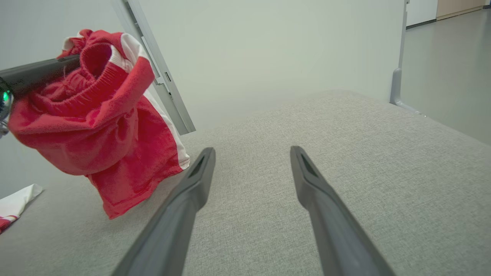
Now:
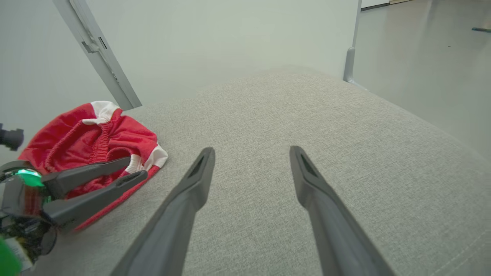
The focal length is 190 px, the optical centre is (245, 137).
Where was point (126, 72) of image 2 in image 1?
[183, 100]
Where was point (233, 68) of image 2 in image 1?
[277, 93]
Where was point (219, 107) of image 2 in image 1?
[271, 131]
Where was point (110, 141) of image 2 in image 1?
moved
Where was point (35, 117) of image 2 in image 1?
hidden
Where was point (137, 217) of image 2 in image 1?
[209, 226]
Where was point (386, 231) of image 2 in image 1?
[449, 254]
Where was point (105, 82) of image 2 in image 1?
[166, 109]
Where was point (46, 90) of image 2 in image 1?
hidden
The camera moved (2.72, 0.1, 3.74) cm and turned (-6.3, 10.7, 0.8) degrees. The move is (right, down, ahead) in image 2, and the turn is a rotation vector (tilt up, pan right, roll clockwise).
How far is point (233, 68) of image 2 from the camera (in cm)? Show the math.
In image 1: (277, 93)
Lens distortion: small
Corrected for the turn = (277, 93) rotated by (6.3, -10.7, -0.8) degrees = (241, 71)
Shift in x = 241 - 233 = 8 px, too small to triangulate
Depth ≈ 76.0 cm
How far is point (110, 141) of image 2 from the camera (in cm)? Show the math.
In image 1: it moved, so can't triangulate
Depth ≈ 22.2 cm
